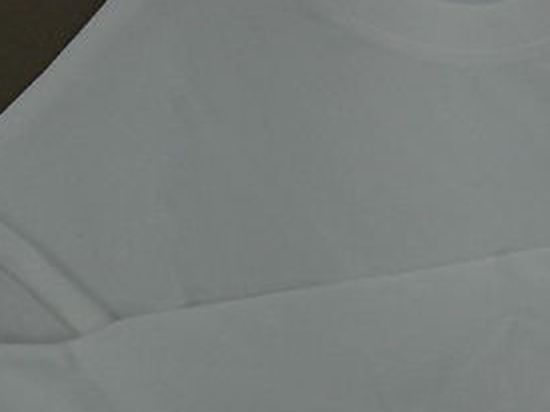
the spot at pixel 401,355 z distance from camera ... 32.8 cm
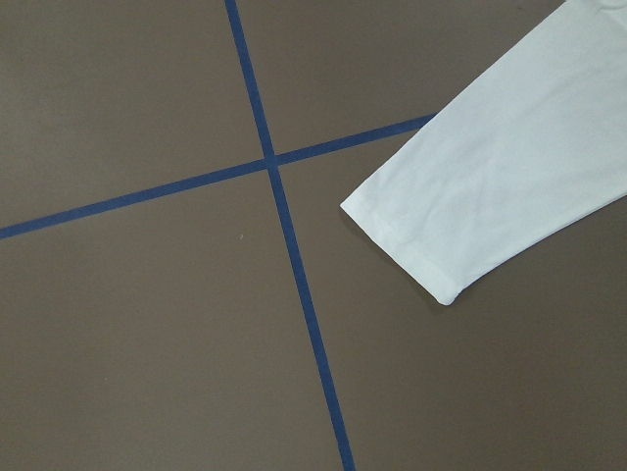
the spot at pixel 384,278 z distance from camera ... 40.2 cm
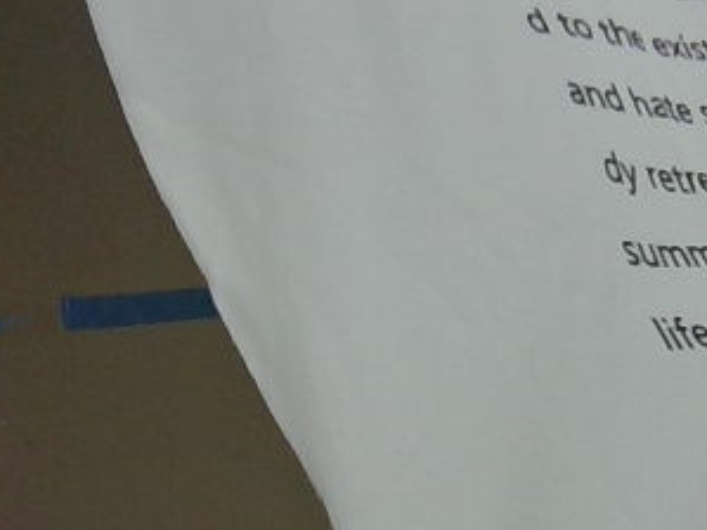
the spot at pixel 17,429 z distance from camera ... 33.9 cm
